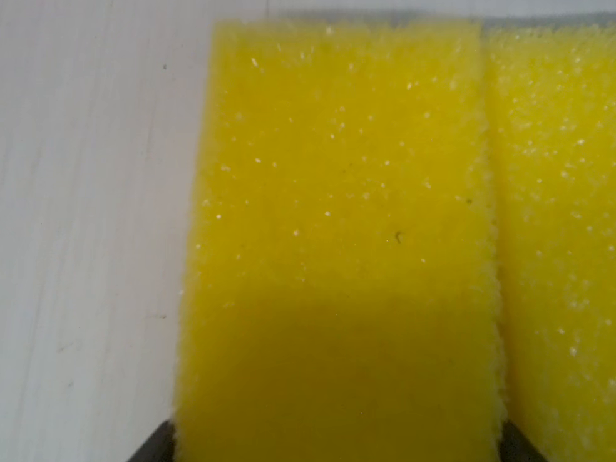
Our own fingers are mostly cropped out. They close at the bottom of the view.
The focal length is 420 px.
the yellow rectangular foam sponge at [341, 410] in-plane TCP correction ... right 0.1cm, then up 1.3cm
